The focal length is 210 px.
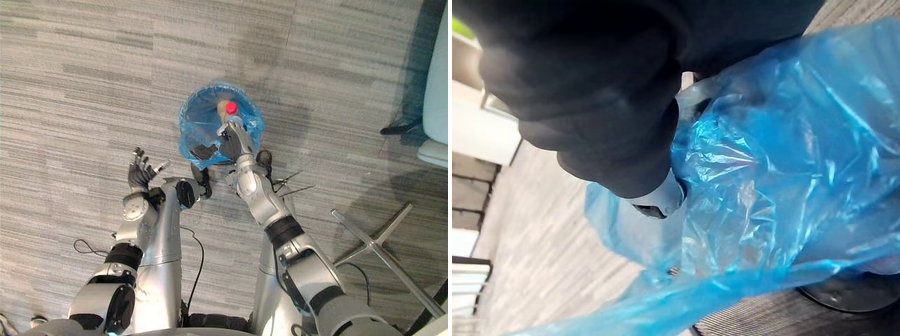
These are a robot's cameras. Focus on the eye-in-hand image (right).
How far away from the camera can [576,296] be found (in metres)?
0.99
